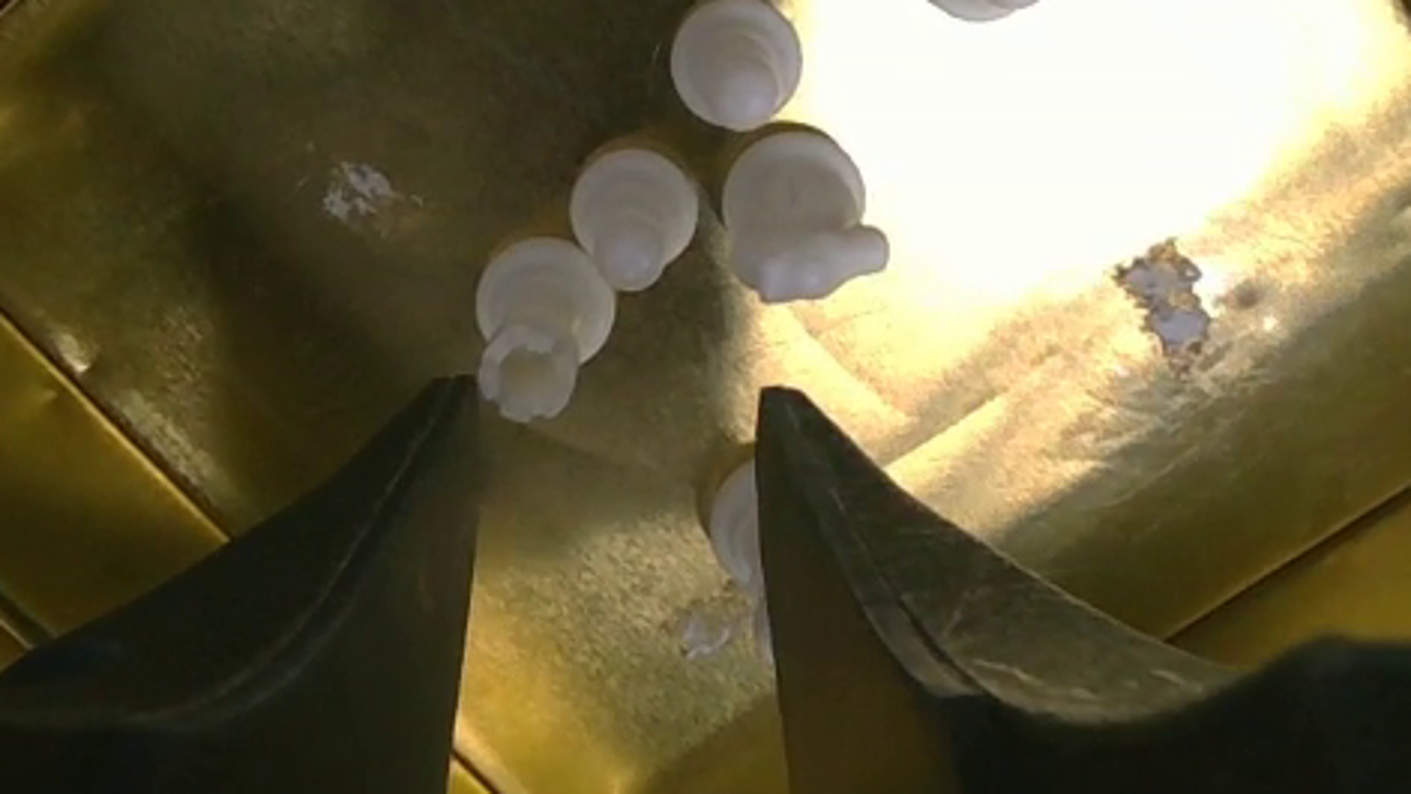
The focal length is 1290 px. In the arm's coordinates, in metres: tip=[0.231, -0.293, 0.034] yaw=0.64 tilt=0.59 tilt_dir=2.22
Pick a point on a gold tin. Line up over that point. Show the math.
Gold tin: at (49, 250)
Going straight down, the gripper lands at: (626, 335)
Error right in the picture ≈ -0.077 m
Error up in the picture ≈ 0.010 m
Picture right, in the arm's axes = (cos(yaw), sin(yaw)) = (cos(0.64), sin(0.64)) = (0.802, 0.597)
Picture up, in the arm's axes = (-sin(yaw), cos(yaw)) = (-0.597, 0.802)
Move = error right · picture right + error up · picture up = -0.077 · (0.802, 0.597) + 0.010 · (-0.597, 0.802) = (-0.068, -0.038) m
Target = tip + move = (0.231, -0.293) + (-0.068, -0.038) = (0.163, -0.331) m
Distance to move = √((-0.068)² + (-0.038)²) = 0.078 m
Lined up to begin with (within 0.02 m)? 0.078 ≥ 0.02, so no
